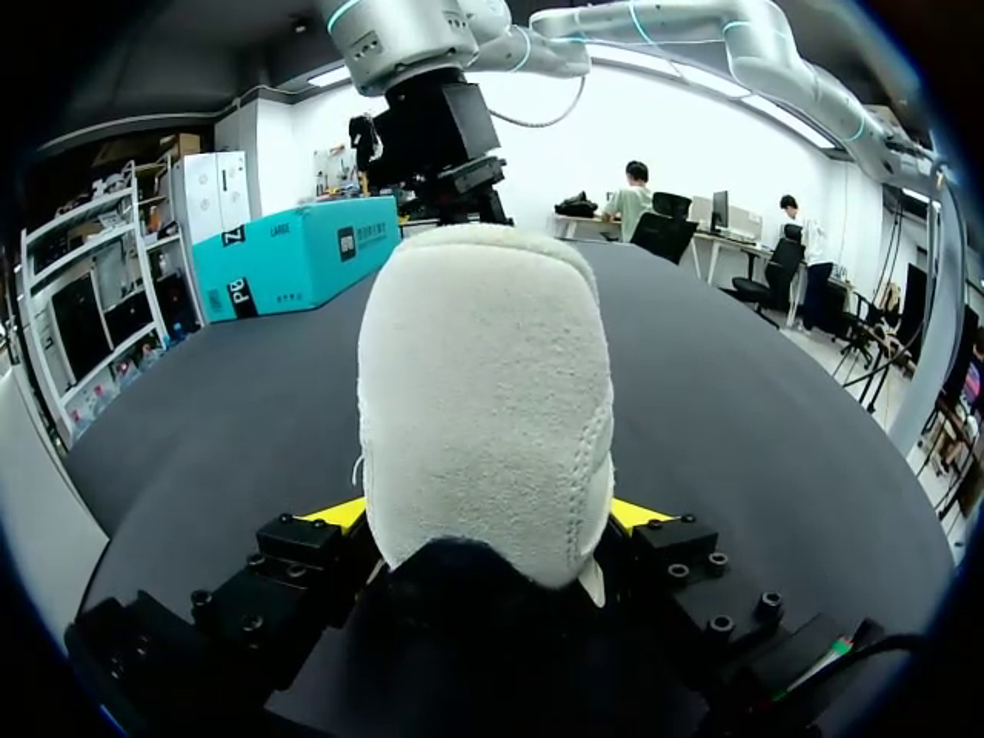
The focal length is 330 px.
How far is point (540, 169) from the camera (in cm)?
256.3
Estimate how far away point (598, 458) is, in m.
0.070
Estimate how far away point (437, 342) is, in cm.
6.8
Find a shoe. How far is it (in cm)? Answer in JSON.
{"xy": [485, 385], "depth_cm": 6.7}
